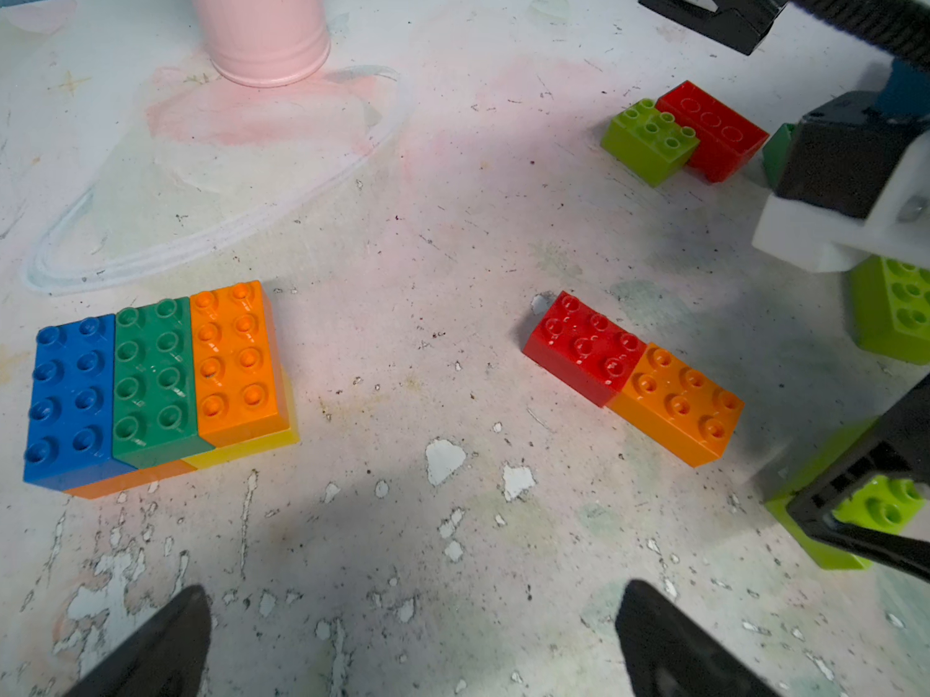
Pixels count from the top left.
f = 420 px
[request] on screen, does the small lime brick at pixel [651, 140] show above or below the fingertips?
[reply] The small lime brick at pixel [651, 140] appears above the fingertips in the camera image.
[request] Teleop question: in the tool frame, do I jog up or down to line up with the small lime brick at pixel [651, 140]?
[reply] To aim directly at the small lime brick at pixel [651, 140], the end effector must shift, in its own frame, up.
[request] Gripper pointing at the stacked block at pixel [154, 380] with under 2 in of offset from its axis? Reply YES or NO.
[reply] NO.
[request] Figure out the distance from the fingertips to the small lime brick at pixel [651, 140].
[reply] Around 0.281 m to the small lime brick at pixel [651, 140].
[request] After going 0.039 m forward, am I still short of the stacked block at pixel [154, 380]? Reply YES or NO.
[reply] YES.
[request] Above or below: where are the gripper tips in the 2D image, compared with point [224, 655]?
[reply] In the 2D image, the gripper tips are above point [224, 655].
